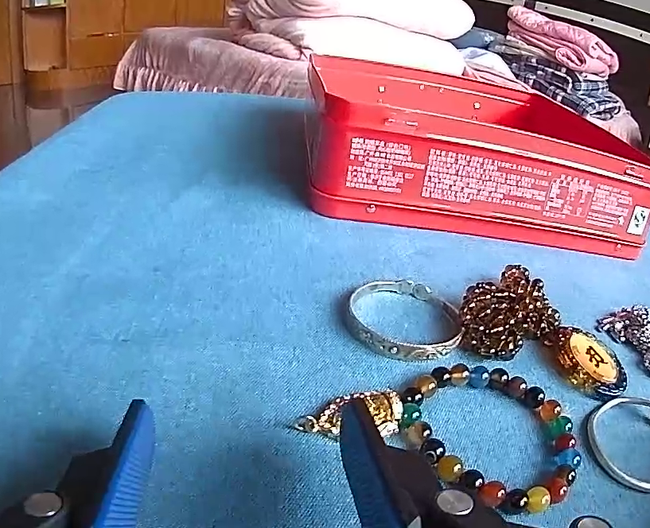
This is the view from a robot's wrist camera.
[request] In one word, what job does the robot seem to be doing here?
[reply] Tidying
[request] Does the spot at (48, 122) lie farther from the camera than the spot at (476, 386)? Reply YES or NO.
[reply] YES.
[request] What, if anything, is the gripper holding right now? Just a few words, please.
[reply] Nothing, its jaws are open
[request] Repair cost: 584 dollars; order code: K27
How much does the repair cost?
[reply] 584 dollars
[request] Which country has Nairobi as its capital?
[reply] Kenya
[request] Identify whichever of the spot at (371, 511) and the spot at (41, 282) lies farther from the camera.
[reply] The spot at (41, 282).
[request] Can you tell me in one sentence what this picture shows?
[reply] An open gripper is over a blue cloth surface with bracelets, other jewellery and an open red tin, and folded bedding is in the background.
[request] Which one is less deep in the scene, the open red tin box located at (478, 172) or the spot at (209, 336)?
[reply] The spot at (209, 336).
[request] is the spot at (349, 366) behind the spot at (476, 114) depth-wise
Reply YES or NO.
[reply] NO.
